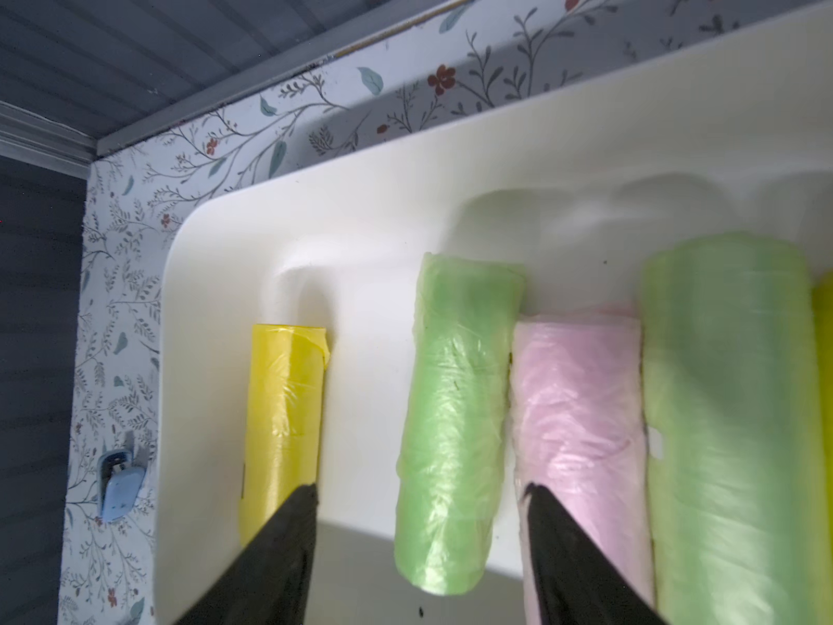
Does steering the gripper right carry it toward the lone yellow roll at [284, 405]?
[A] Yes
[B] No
B
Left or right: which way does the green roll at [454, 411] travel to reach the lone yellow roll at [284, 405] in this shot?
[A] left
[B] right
A
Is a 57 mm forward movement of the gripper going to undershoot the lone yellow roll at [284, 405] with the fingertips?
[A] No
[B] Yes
B
